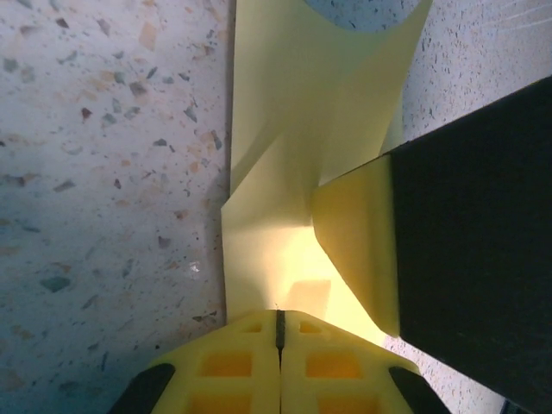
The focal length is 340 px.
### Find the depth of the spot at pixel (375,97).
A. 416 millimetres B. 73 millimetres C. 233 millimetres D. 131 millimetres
D

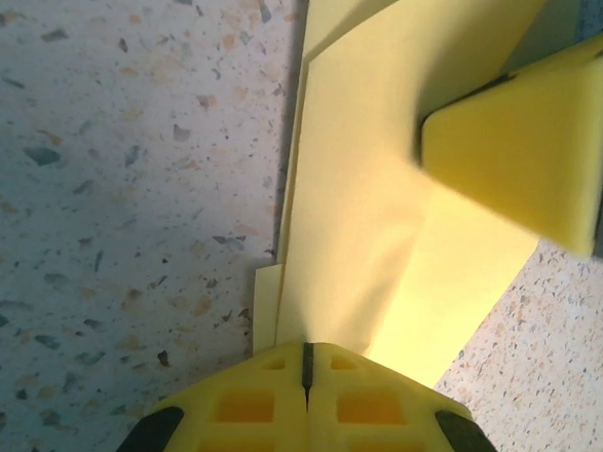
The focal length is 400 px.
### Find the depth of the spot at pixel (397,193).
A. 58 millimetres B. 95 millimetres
B

